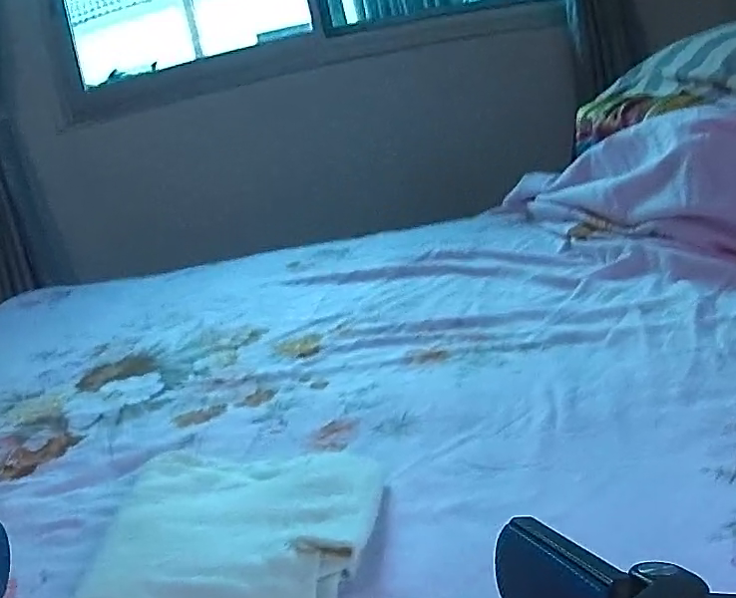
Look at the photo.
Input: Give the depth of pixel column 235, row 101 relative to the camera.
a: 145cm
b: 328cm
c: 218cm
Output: c
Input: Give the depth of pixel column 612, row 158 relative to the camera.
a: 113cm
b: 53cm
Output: a
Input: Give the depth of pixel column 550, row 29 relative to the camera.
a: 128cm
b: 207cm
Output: b
